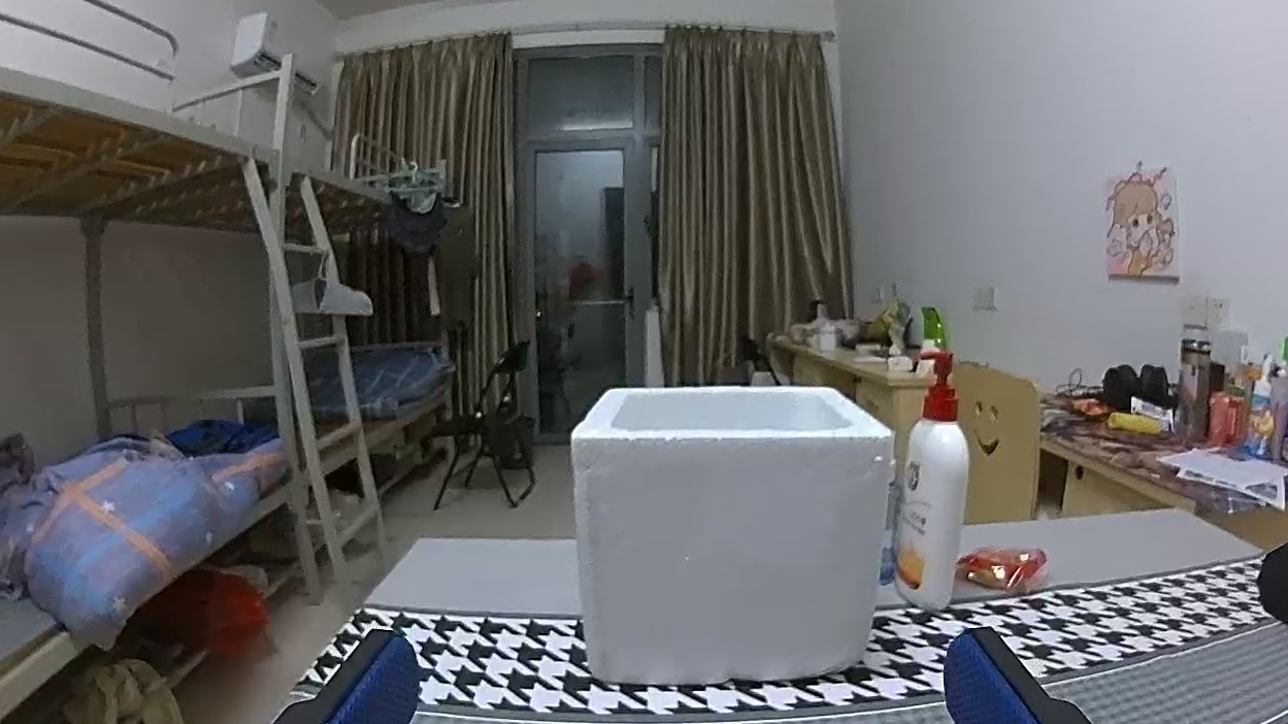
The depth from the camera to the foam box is 34.2 cm.
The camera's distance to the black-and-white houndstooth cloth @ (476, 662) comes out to 39.0 cm.
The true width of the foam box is 17.1 cm.
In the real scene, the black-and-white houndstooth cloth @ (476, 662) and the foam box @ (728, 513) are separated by 19.9 cm, point to point.
